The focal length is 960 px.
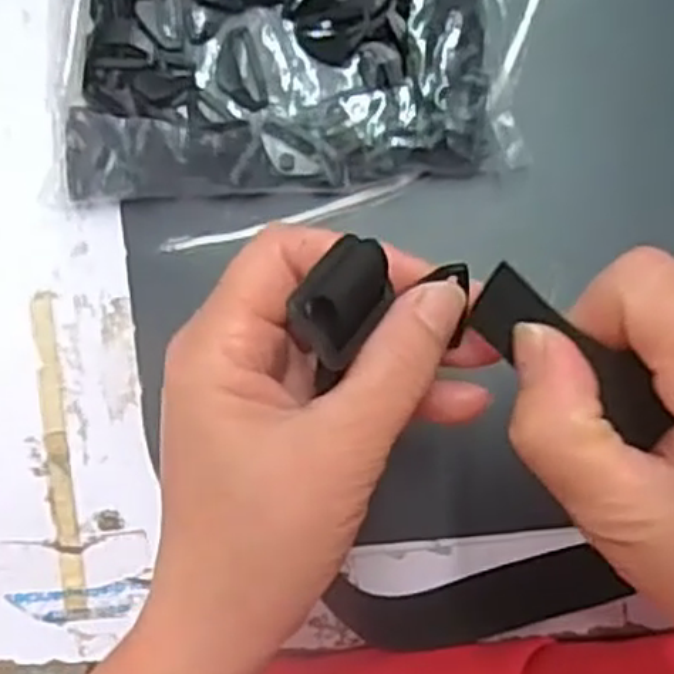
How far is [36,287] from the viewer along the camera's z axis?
0.391 metres

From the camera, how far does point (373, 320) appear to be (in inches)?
9.95

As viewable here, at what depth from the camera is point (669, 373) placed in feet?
0.737

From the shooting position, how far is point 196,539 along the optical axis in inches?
9.48

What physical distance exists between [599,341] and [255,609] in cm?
10.9

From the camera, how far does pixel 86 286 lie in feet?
1.280

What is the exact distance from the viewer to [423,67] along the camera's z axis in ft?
1.206

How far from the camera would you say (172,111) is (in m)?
0.384

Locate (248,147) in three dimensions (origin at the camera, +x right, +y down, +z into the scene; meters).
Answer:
(-0.035, -0.071, 0.379)

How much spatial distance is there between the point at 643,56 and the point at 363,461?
0.737 feet

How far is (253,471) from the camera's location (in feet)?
0.780

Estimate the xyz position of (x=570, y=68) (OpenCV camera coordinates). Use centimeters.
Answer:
(8.8, -10.0, 38.5)

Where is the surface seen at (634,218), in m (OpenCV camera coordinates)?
(0.114, -0.044, 0.385)

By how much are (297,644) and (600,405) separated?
19.5cm

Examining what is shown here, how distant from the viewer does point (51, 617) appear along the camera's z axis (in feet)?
1.257

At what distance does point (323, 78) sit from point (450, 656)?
0.224 m

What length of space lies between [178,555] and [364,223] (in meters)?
0.179

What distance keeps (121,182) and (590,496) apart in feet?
0.725
